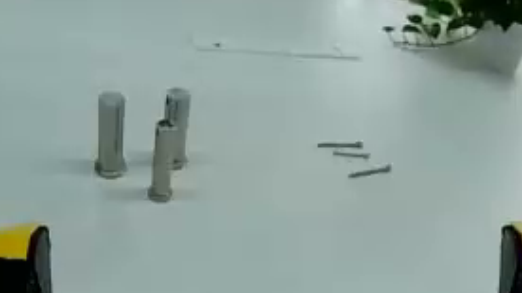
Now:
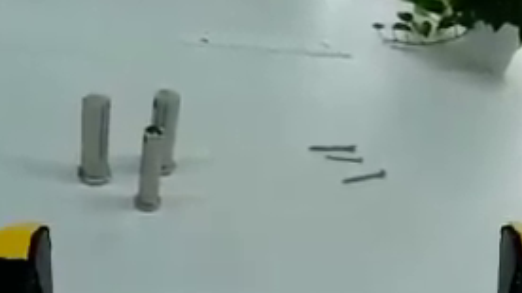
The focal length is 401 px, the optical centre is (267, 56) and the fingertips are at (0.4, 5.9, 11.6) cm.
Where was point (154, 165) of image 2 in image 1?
[166, 159]
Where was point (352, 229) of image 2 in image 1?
[358, 222]
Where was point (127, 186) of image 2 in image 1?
[141, 179]
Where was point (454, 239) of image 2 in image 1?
[461, 232]
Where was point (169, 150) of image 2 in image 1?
[180, 145]
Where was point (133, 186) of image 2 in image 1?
[147, 179]
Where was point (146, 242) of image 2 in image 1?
[157, 236]
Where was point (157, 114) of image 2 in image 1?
[169, 110]
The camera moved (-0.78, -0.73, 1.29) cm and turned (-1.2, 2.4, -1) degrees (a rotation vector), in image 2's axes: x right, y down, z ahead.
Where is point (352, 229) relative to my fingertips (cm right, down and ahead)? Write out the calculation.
In image 1: (358, 222)
Lens distortion: significant, but it mostly cancels in the depth
With the camera's turn undone = (358, 222) rotated by (1.2, -2.4, 1) degrees = (337, 212)
Shift in y = 212 - 229 = -17 px
Pixels from centre = 212 - 56 = 156 px
Depth = (focal length · move down - pixels from centre · move ahead) / shift = (401 · (-0.73) - 156 · 1.29) / (-17) = (-292.73 - 201.24) / (-17) = -493.97 / (-17) = 29.1 cm
Right of the camera ≈ 6.7 cm
Down from the camera ≈ 13.8 cm
Offset = (right, down, depth) - fingertips = (6.7, 13.8, 29.1) - (0.4, 5.9, 11.6) = (6.3, 7.9, 17.5) cm
Between the fingers? no
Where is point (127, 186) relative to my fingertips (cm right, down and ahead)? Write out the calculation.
In image 1: (141, 179)
Lens distortion: significant, but it mostly cancels in the depth
With the camera's turn undone = (141, 179) rotated by (1.2, -2.4, 1) degrees = (121, 169)
Shift in y = 169 - 186 = -17 px
Pixels from centre = 169 - 56 = 113 px
Depth = (focal length · move down - pixels from centre · move ahead) / shift = (401 · (-0.73) - 113 · 1.29) / (-17) = (-292.73 - 145.77) / (-17) = -438.5 / (-17) = 25.8 cm
Right of the camera ≈ -9.8 cm
Down from the camera ≈ 9.1 cm
Offset = (right, down, depth) - fingertips = (-9.8, 9.1, 25.8) - (0.4, 5.9, 11.6) = (-10.2, 3.2, 14.2) cm
Between the fingers? no
